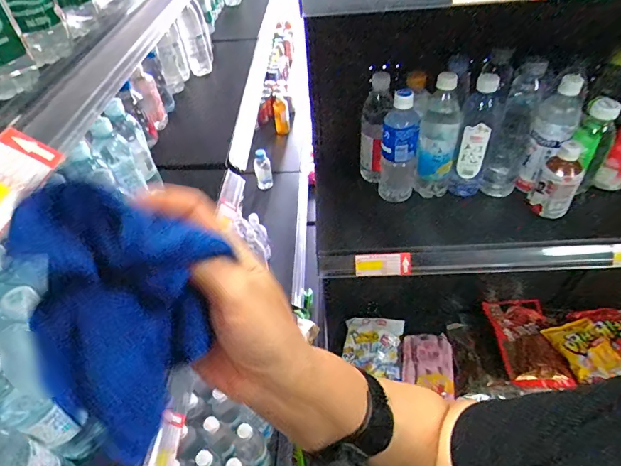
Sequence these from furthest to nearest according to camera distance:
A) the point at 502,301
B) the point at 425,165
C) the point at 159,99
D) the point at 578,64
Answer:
1. the point at 502,301
2. the point at 159,99
3. the point at 425,165
4. the point at 578,64

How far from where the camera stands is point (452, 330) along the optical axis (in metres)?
1.148

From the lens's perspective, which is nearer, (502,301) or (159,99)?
(159,99)

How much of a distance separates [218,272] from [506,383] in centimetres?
103.6

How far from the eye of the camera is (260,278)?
0.259 metres

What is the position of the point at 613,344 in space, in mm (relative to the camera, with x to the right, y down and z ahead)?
(774, 286, 1044)

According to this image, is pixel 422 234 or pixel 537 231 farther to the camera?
pixel 422 234

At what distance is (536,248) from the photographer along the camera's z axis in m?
0.660

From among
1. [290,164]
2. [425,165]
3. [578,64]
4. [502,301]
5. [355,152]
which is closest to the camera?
[578,64]

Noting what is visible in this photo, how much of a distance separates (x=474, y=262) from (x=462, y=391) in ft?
1.756

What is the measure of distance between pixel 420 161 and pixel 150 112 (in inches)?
25.39

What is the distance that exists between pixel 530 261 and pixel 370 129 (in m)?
0.350

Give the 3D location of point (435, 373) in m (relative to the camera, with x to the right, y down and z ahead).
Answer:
(0.325, 0.365, 1.065)

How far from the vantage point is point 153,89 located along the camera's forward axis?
965 mm

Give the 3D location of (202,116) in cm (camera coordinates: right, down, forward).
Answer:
(-32.6, -35.1, 123.0)

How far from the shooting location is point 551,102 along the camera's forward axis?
24.78 inches

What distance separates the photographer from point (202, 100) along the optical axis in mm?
1234

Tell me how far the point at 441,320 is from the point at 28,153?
1.100m

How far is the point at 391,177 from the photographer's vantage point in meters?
0.760

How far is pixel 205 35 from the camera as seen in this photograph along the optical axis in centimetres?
119.5

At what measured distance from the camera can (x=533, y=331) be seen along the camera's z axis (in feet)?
3.622

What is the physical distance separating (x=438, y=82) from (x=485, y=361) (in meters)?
0.759

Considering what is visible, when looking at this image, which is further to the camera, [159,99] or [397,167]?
[159,99]
